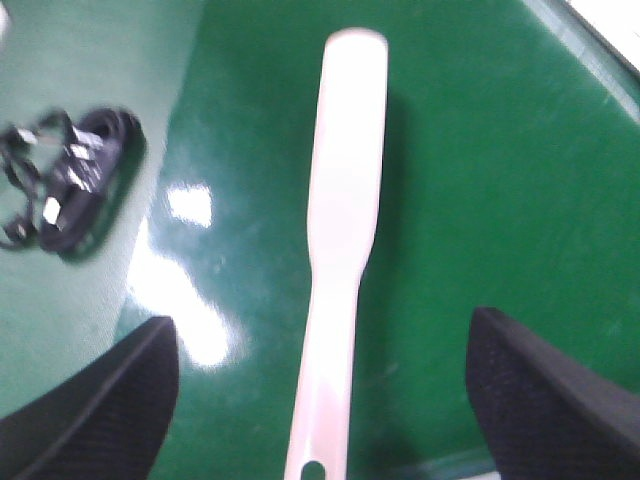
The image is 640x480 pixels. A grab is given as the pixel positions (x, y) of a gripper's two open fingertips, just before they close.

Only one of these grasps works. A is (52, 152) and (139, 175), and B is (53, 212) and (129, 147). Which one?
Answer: A

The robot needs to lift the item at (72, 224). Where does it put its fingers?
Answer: [[44, 181], [140, 176]]

